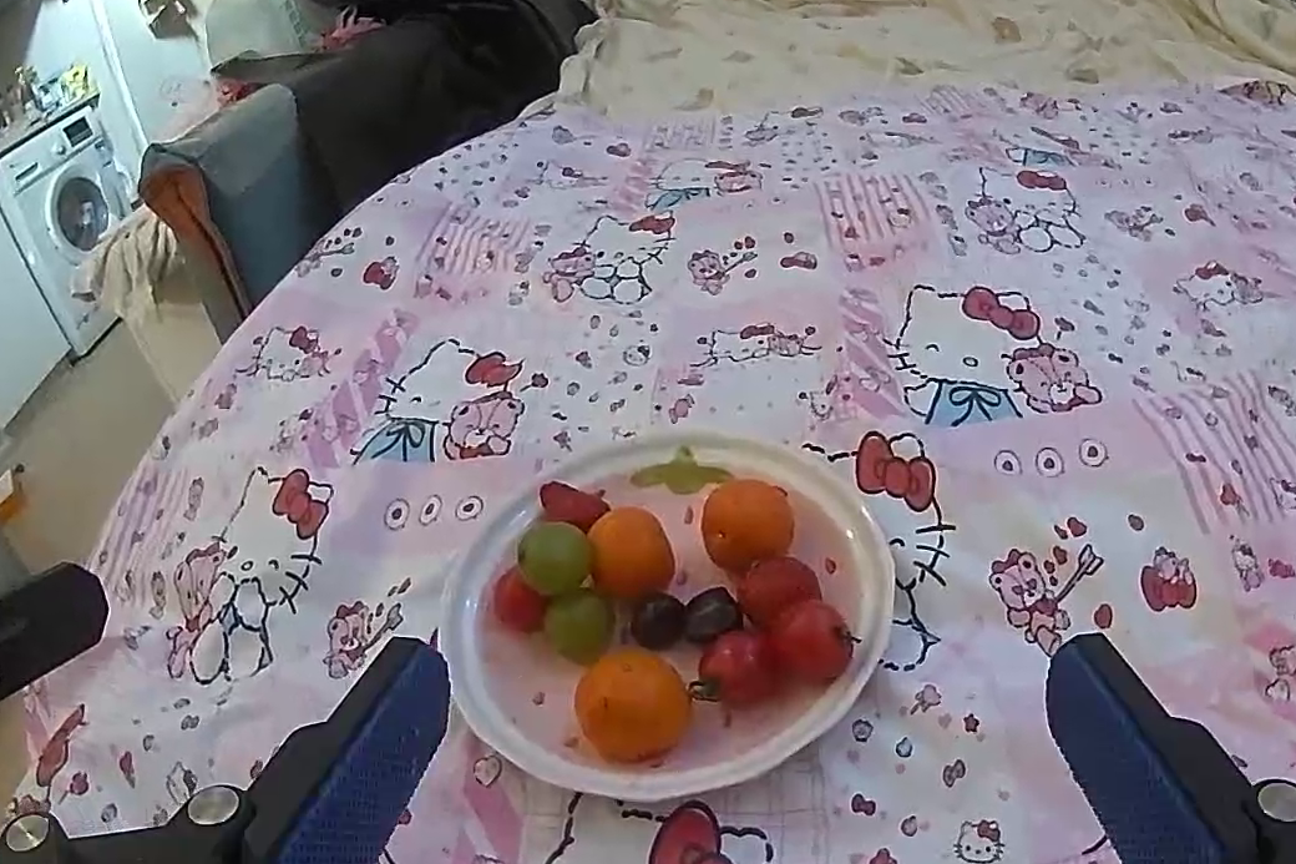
Pick the farther one: the pink cartoon-cat bedspread located at (x=1162, y=368) or the plate located at (x=511, y=688).
Looks like the pink cartoon-cat bedspread.
Hey, how wide's the cherry tomato located at (x=739, y=671)?
About 3.1 centimeters across.
The pink cartoon-cat bedspread located at (x=1162, y=368) to the red fruit located at (x=780, y=581), how far?
Around 25.4 centimeters, point to point.
Could you estimate how far the cherry tomato located at (x=739, y=671) is from the camera?
Somewhere near 29.3 centimeters.
